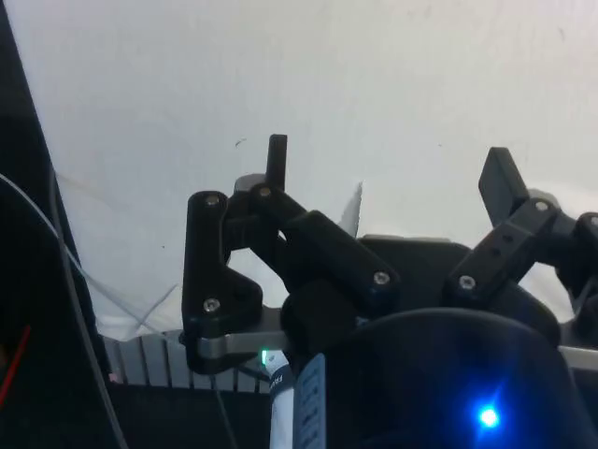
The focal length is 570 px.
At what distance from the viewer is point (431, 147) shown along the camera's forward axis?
64.9 cm

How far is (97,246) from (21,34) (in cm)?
30.9

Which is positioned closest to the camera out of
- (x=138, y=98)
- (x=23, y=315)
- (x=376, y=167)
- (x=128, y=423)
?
(x=138, y=98)

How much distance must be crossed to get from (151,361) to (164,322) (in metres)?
0.147

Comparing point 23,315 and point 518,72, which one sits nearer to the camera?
point 518,72

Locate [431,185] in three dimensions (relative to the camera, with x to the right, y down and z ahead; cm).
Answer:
(15.8, -5.9, 68.9)

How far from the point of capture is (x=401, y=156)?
659 mm

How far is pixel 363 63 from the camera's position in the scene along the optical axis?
22.71 inches

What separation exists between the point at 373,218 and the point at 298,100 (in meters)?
0.197

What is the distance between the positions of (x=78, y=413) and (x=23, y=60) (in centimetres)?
70.1

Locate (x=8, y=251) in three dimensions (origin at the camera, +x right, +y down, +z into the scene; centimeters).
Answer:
(-62.6, 3.6, 123.0)

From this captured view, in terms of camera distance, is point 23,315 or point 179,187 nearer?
point 179,187

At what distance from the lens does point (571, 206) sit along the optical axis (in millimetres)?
702

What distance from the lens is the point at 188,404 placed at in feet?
3.497

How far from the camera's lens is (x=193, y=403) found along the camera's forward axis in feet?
3.502

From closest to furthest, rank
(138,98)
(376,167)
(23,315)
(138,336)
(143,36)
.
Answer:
1. (143,36)
2. (138,98)
3. (376,167)
4. (138,336)
5. (23,315)

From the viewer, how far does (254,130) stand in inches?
25.22

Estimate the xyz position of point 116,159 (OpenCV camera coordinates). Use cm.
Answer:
(-21.9, -8.9, 67.8)

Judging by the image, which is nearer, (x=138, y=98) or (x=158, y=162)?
(x=138, y=98)

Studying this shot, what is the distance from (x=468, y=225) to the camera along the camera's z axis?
73.4 cm

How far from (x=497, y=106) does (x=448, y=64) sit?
7.7 cm

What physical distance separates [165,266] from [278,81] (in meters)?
0.344

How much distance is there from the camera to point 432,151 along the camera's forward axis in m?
0.652
